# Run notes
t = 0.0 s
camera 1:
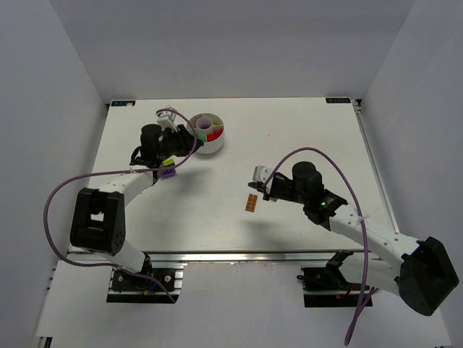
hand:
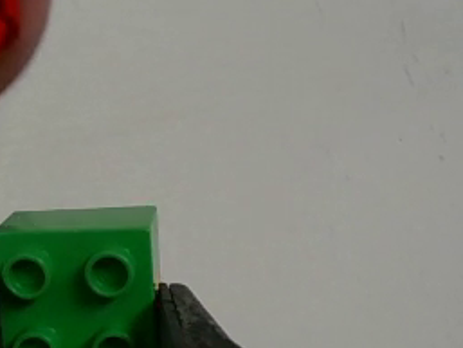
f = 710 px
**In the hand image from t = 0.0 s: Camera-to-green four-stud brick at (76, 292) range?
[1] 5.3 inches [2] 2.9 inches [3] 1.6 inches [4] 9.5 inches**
[1] 5.3 inches

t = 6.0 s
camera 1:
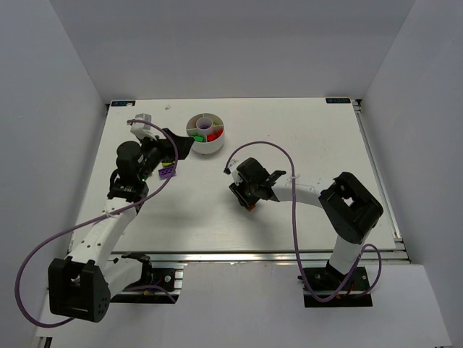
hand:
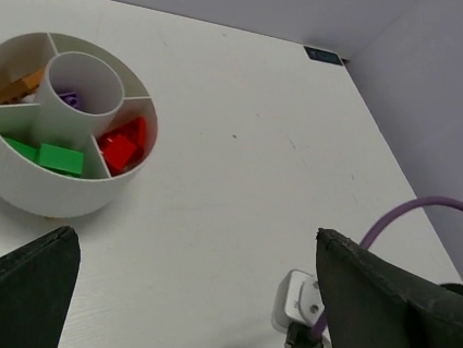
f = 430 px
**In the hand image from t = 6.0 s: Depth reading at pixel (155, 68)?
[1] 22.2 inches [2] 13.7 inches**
[1] 22.2 inches

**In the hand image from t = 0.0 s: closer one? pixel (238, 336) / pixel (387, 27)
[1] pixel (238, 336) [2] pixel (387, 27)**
[1] pixel (238, 336)

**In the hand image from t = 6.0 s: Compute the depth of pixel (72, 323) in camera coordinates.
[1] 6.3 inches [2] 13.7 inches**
[2] 13.7 inches

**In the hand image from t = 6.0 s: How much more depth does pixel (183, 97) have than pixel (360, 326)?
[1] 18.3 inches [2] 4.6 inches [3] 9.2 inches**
[1] 18.3 inches

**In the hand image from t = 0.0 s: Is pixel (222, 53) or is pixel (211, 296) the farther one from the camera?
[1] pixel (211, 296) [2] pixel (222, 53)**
[2] pixel (222, 53)

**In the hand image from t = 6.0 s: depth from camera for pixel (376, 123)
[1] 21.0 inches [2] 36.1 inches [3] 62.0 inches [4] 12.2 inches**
[2] 36.1 inches

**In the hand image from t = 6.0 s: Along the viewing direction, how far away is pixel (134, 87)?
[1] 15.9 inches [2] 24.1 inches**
[1] 15.9 inches

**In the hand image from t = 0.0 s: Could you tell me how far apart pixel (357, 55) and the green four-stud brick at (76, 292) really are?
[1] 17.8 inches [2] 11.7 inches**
[1] 17.8 inches

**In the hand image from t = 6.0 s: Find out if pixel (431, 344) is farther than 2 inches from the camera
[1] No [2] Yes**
[2] Yes

